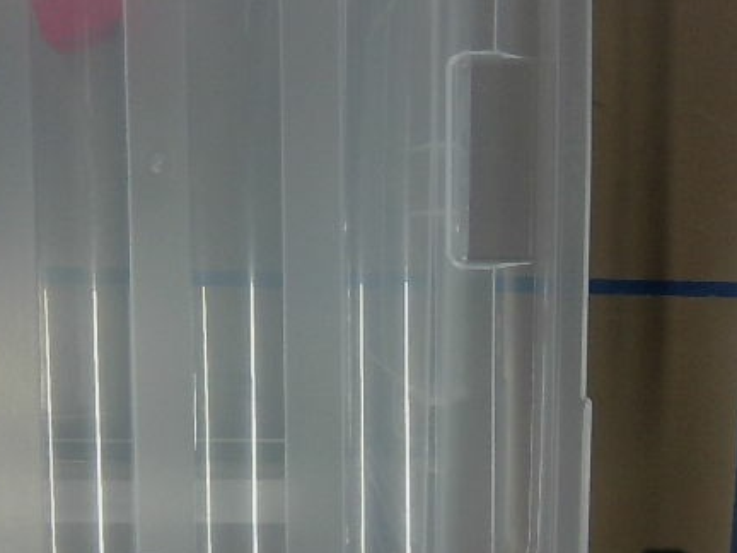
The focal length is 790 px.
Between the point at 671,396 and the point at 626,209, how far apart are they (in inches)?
4.95

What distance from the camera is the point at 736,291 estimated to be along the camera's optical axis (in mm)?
524

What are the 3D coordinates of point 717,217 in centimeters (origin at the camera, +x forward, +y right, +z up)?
(52.0, 22.4, 3.8)

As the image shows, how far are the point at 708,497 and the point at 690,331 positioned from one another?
0.111 meters

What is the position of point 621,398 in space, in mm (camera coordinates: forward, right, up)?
(520, 164, -79)

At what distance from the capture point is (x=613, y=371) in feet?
1.703

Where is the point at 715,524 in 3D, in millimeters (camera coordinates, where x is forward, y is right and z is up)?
(529, 228, -164)

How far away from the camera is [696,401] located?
525mm

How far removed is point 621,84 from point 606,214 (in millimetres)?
82

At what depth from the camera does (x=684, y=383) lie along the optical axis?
0.523 metres

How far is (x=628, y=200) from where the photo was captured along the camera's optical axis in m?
0.514

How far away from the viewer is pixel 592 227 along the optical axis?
513mm

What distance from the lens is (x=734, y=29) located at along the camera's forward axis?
1.687 ft

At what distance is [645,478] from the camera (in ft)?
1.719

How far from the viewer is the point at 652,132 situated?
51.3 cm
